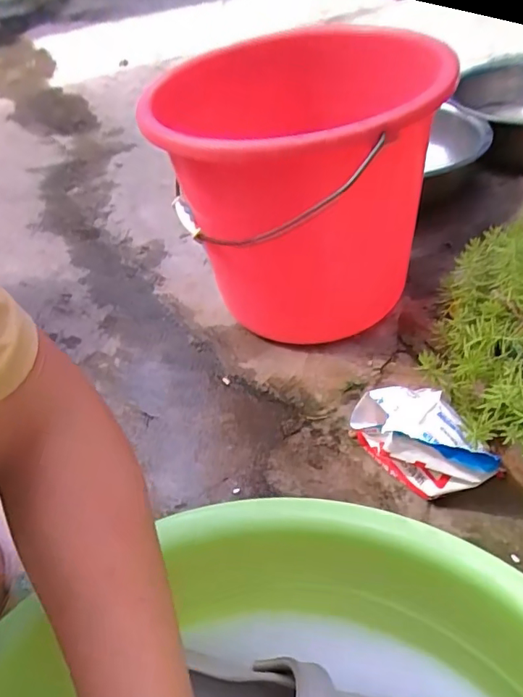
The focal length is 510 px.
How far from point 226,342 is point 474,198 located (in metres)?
0.53

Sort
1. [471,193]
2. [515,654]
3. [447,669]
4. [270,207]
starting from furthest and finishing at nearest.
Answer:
[471,193] > [270,207] > [447,669] > [515,654]

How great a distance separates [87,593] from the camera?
0.781 ft

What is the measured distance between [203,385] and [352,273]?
24.8 centimetres

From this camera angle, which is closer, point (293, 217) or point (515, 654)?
point (515, 654)

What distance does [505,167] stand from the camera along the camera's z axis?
928 millimetres

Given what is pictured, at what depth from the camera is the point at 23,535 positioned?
251mm

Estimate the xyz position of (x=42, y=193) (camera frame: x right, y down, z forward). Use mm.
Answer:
(-501, -355, 1177)

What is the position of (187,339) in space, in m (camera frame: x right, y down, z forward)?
(-0.111, -0.014, 0.772)

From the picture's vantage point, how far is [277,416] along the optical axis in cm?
65.3

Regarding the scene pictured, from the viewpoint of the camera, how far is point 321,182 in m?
0.49

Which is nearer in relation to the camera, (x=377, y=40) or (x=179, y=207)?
(x=377, y=40)

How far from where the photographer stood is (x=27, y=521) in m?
0.25

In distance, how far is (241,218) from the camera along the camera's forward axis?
1.914 ft

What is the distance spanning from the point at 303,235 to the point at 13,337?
0.40 meters

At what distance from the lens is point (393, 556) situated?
0.35m

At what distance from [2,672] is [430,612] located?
0.919 ft

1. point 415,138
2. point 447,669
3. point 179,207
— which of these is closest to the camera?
point 447,669

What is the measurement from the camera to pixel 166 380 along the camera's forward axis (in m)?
0.72

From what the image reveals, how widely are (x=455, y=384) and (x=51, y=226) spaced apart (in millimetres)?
871

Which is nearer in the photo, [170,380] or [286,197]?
[286,197]

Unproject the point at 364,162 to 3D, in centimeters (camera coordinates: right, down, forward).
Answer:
(9.3, -16.7, 46.4)

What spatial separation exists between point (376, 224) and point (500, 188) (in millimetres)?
503
